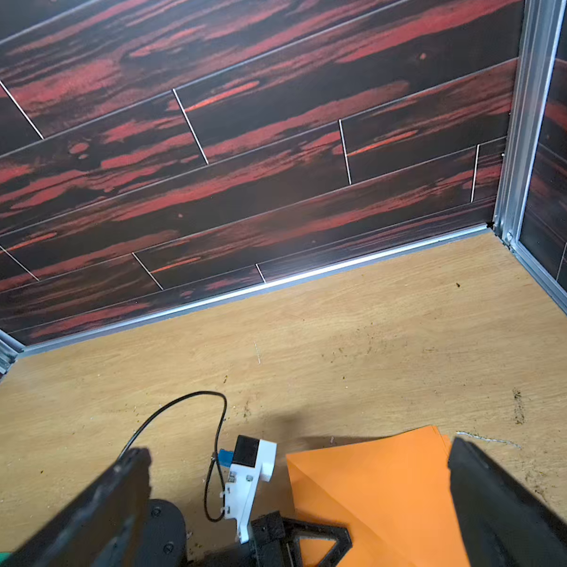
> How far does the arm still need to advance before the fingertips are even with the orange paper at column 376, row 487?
6.7 inches
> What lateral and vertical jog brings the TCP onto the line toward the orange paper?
3.8 inches right; 11.0 inches down
